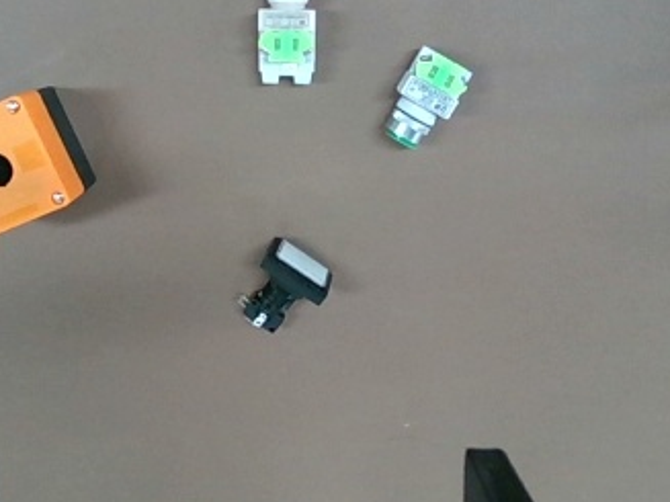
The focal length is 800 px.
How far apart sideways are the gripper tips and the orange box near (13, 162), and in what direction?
Close to 0.162 meters left.
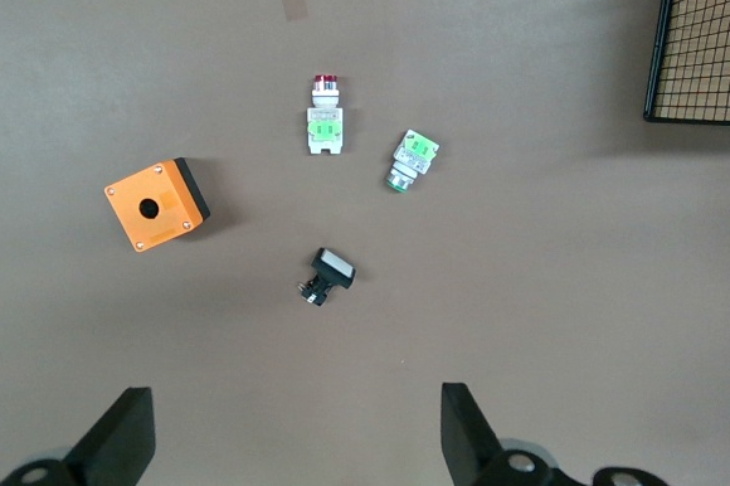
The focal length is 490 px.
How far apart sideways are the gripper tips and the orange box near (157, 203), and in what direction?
Close to 0.170 meters left.
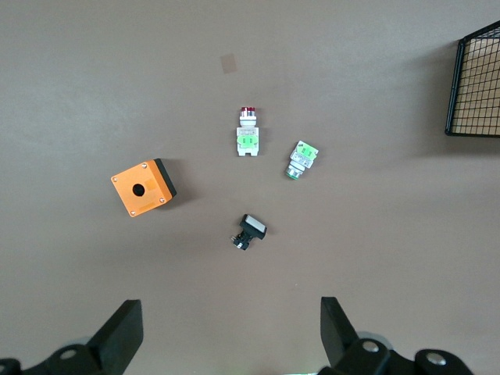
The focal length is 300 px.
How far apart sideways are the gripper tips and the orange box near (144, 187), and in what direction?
Close to 0.170 meters left.
